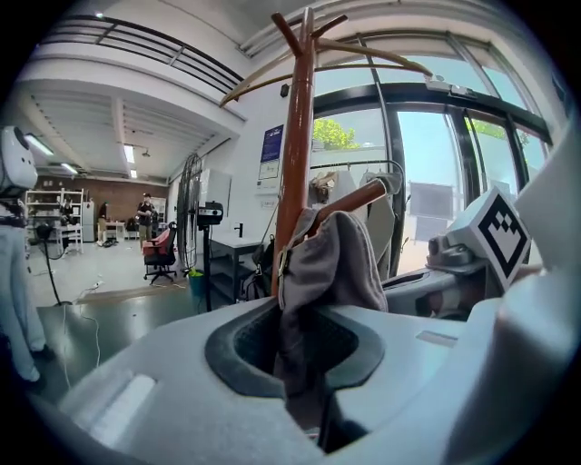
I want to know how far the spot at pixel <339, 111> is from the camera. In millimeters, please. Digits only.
1232
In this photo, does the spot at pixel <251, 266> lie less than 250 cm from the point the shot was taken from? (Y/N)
Y.
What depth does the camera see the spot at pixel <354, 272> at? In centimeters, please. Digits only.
9.0
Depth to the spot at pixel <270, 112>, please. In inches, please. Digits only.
54.9
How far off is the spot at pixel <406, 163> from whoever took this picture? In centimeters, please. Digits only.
93.8
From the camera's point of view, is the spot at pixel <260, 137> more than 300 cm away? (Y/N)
N.
